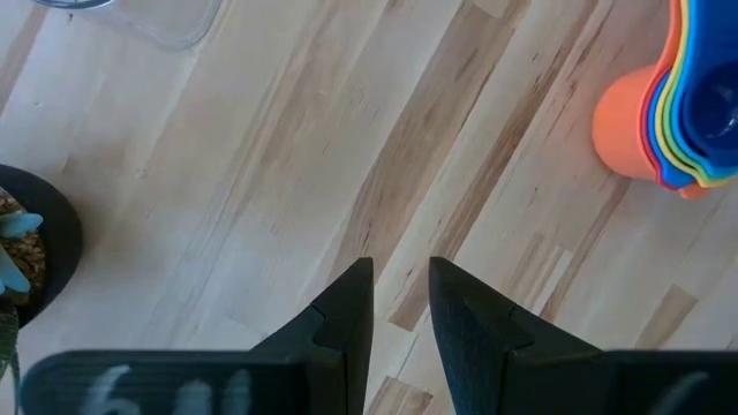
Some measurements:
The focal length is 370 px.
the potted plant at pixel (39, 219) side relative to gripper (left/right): left
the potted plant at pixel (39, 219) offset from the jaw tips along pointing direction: 7 cm
